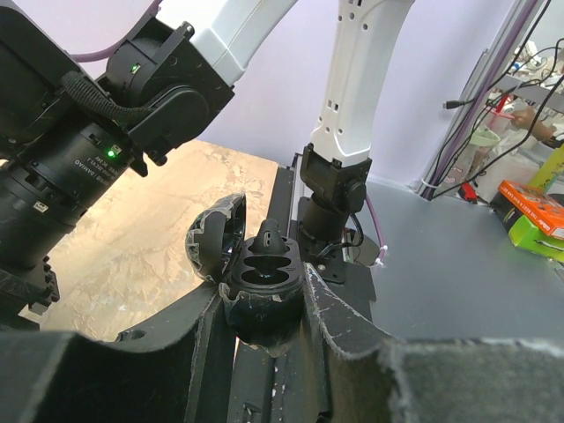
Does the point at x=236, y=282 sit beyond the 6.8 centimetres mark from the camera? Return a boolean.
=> True
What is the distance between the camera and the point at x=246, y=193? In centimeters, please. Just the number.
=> 59.3
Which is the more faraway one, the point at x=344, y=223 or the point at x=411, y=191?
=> point at x=411, y=191
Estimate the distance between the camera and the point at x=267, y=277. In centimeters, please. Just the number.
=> 11.5
